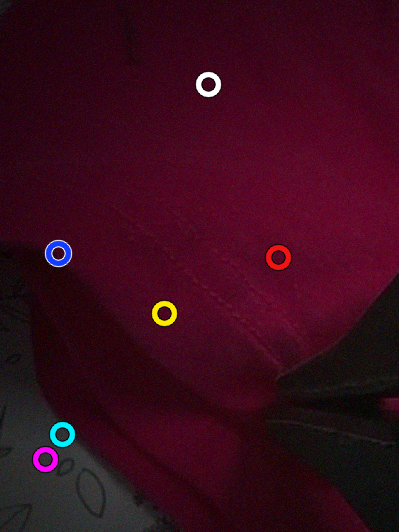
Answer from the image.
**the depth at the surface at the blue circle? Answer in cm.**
14.4

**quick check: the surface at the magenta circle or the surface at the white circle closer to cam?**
surface at the magenta circle

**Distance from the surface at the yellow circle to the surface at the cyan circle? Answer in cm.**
3.1

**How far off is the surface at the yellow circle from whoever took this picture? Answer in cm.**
15.0

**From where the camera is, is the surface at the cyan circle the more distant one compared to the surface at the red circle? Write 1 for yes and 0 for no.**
0

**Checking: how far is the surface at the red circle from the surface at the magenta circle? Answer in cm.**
7.2

